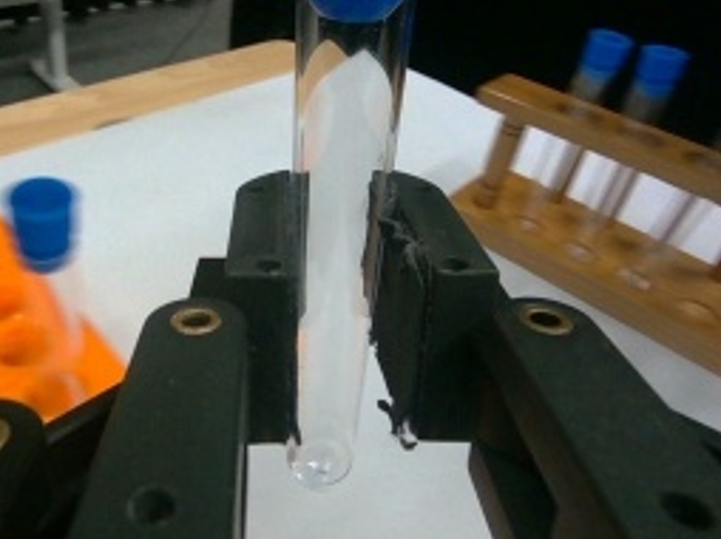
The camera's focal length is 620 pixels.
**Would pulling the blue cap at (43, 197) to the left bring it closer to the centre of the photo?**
No

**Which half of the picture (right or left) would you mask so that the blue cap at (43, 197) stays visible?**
Right

